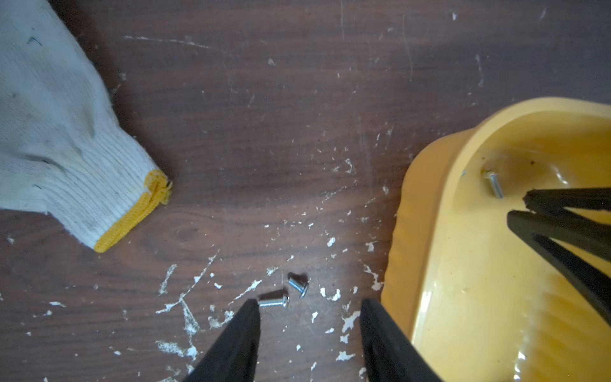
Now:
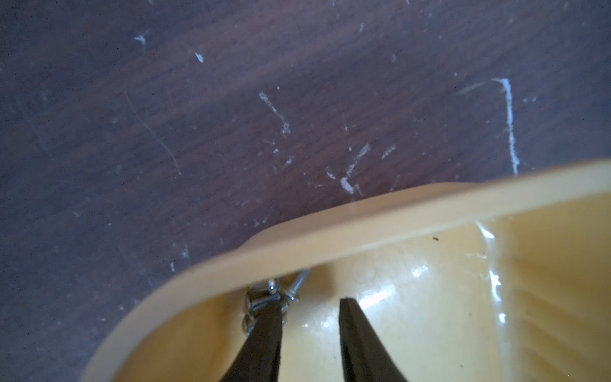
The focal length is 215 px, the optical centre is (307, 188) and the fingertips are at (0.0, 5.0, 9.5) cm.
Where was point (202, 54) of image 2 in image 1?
[456, 15]
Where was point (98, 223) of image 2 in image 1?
[348, 88]
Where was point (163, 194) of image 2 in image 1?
[395, 88]
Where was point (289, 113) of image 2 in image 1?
[486, 74]
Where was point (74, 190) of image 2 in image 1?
[344, 60]
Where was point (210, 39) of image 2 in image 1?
[464, 9]
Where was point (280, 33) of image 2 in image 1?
[503, 25]
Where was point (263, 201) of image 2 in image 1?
[449, 121]
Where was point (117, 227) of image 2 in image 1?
[358, 96]
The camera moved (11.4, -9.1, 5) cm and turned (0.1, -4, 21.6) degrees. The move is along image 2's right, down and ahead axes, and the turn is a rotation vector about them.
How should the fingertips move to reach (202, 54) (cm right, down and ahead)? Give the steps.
In image 1: (456, 15)
Lens distortion: small
Corrected for the turn = (456, 15) rotated by (-0.1, 4, -21.6) degrees = (400, -39)
Shift in x = 400 - 202 = 198 px
Pixels from centre = 400 - 307 = 93 px
Depth = (focal length * move right - pixels from centre * move ahead) / shift = (215 * 11.4 - 93 * 5) / 198 = (2451 - 465) / 198 = 1986 / 198 = 10.0 cm
Right of the camera: about -4.9 cm
Down from the camera: about -5.9 cm
Offset = (right, down, depth) - fingertips = (-4.9, -5.9, 10.0) - (0.0, 5.0, 9.5) = (-4.9, -10.9, 0.5) cm
Would the fingertips close on that exact spot? no
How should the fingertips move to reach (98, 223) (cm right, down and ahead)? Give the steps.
In image 1: (348, 88)
Lens distortion: small
Corrected for the turn = (348, 88) rotated by (-0.1, 4, -21.6) degrees = (323, 77)
Shift in x = 323 - 98 = 225 px
Pixels from centre = 323 - 307 = 16 px
Depth = (focal length * move right - pixels from centre * move ahead) / shift = (215 * 11.4 - 16 * 5) / 225 = (2451 - 80) / 225 = 2371 / 225 = 10.5 cm
Right of the camera = (x - centre x) * depth / focal length = (98 - 307) * 10.5 / 215 = -10.2 cm
Down from the camera = (y - centre y) * depth / focal length = (223 - 188) * 10.5 / 215 = 1.7 cm
Offset = (right, down, depth) - fingertips = (-10.2, 1.7, 10.5) - (0.0, 5.0, 9.5) = (-10.2, -3.3, 1.0) cm
Would the fingertips close on that exact spot? no
